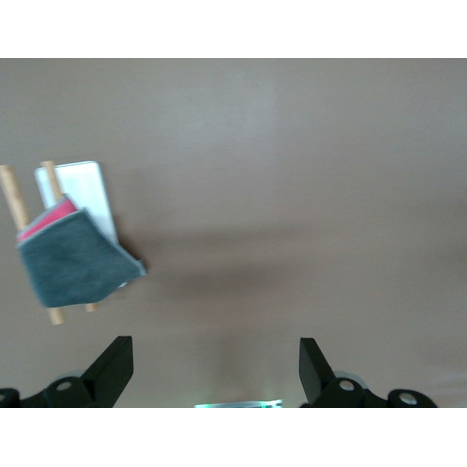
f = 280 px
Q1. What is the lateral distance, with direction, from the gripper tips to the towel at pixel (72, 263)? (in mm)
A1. left 238 mm

